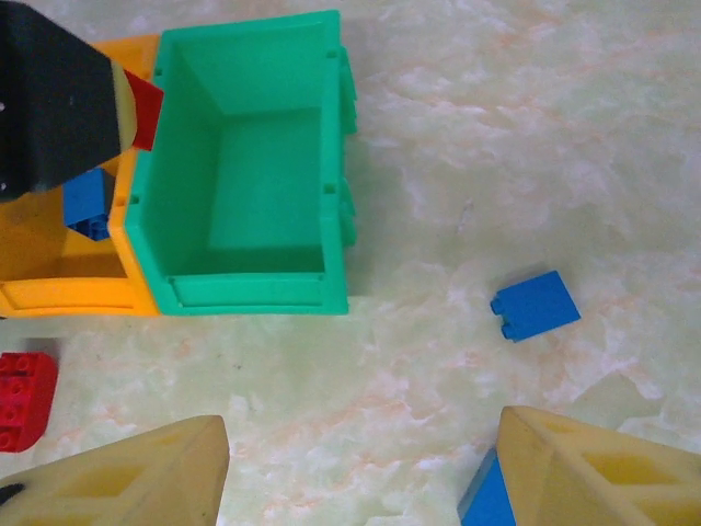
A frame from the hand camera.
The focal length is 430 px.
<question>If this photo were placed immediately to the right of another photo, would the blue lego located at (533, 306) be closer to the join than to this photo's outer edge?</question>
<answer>no</answer>
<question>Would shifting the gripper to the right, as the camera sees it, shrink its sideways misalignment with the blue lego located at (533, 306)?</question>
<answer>yes</answer>
